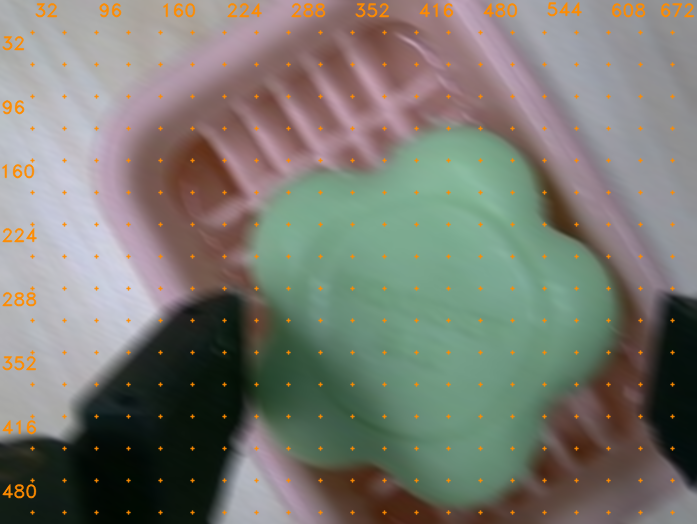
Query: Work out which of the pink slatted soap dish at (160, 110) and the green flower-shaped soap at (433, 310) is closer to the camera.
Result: The green flower-shaped soap.
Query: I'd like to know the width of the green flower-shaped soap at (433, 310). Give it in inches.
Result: 2.2 inches.
